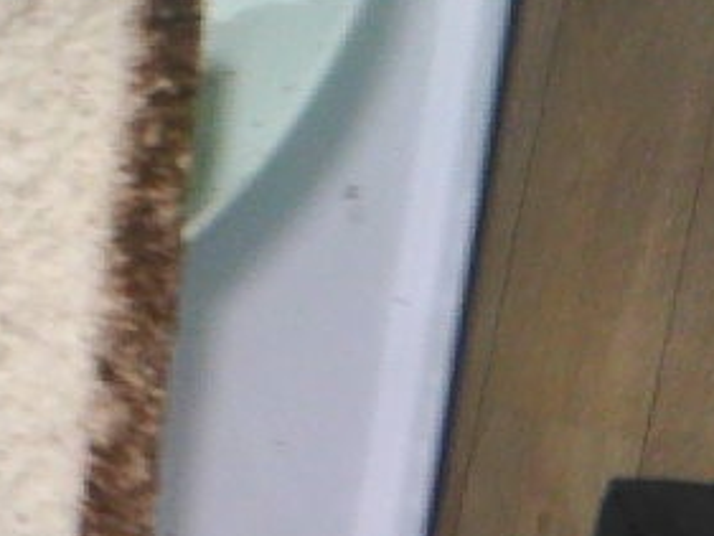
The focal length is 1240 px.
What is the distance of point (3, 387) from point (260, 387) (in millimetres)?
45

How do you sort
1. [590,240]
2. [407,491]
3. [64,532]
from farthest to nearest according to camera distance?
[590,240], [407,491], [64,532]

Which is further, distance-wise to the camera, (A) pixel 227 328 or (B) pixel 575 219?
(B) pixel 575 219

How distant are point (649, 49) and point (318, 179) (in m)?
0.81

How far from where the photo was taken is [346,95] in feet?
0.68

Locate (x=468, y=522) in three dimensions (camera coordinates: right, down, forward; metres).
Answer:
(0.088, 0.203, 1.003)

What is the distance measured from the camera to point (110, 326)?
0.18 m

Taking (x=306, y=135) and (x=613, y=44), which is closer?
(x=306, y=135)

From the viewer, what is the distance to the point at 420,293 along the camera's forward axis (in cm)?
20.4

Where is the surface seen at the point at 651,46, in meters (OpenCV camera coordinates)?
(0.222, -0.167, 0.968)

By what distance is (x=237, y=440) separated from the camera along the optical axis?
214 millimetres

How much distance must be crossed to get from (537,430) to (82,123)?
83.4 centimetres

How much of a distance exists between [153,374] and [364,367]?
0.123 ft

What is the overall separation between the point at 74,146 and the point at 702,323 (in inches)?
32.02

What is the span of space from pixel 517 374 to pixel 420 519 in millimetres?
801

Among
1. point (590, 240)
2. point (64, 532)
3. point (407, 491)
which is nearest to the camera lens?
point (64, 532)

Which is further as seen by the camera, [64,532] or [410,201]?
[410,201]

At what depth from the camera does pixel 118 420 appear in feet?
0.60

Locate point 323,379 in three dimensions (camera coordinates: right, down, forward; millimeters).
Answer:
(-6, 19, 208)

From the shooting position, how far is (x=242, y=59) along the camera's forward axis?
21.2cm

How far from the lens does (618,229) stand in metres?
0.97

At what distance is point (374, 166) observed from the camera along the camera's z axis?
20.6 centimetres

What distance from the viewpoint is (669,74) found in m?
0.96
